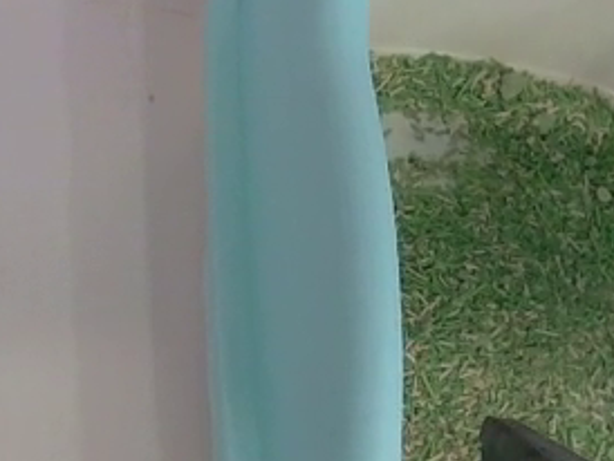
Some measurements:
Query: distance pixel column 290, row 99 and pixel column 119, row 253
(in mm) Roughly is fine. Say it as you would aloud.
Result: One hundred thirty-one millimetres
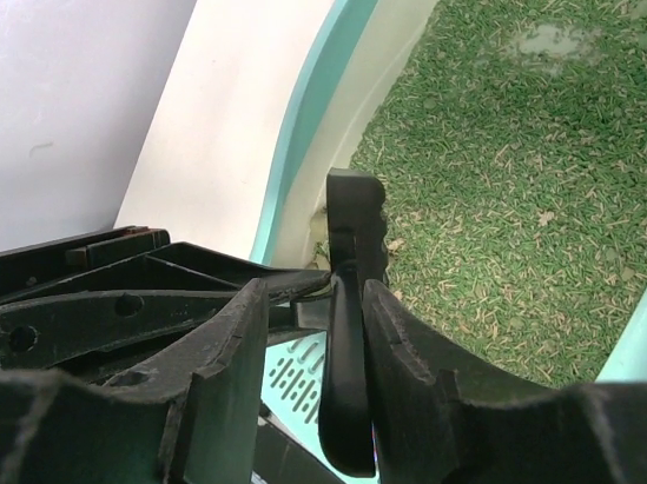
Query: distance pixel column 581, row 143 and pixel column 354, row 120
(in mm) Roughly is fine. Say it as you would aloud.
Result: Two hundred six millimetres
